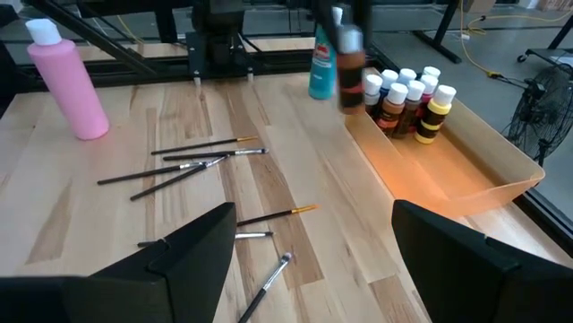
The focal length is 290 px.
### The pink bottle @ column 52, row 50 is the target. How far do I shift sideways and vertically to align?
Left 30.3 cm; up 5.8 cm.

### The gripper tips — how far from the thin paintbrush @ column 175, row 149?
38.0 cm.

### Along the gripper's pointing direction, would the pink bottle @ column 52, row 50 lie beyond a 50 cm advance?
No.

